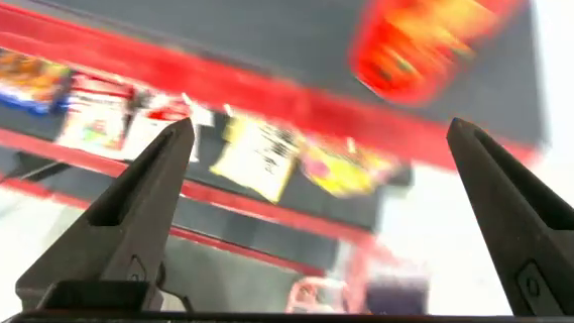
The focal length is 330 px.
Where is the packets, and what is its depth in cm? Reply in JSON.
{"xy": [265, 156], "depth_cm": 64.2}
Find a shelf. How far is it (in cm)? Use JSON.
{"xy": [175, 61], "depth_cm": 25.5}
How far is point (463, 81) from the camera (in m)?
0.26
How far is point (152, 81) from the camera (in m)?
0.27
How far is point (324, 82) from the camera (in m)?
0.25
